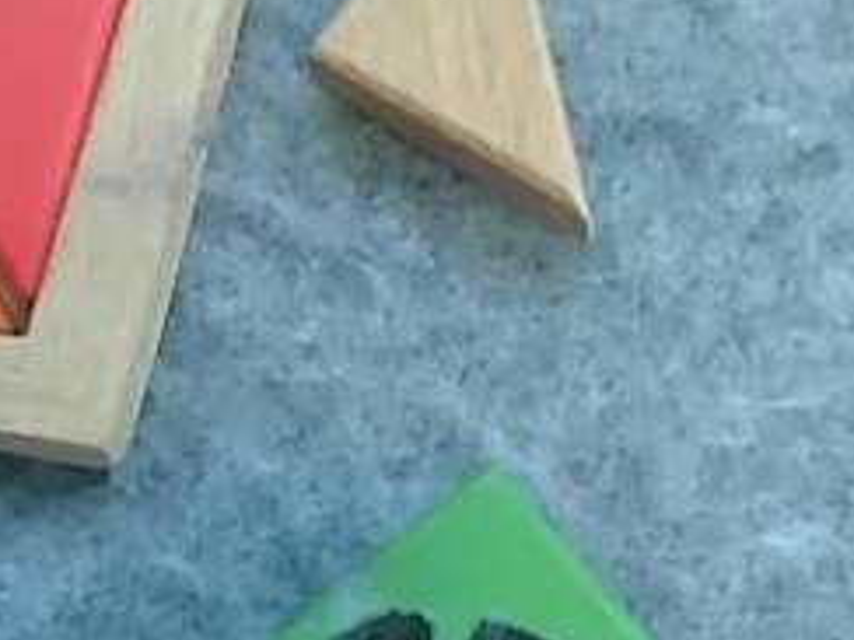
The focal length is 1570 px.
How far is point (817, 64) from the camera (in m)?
0.17
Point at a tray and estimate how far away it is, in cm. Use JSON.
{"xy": [180, 180], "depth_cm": 15.7}
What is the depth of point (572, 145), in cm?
15.9
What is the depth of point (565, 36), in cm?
17.2
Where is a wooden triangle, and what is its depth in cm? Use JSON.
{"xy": [460, 47], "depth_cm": 16.1}
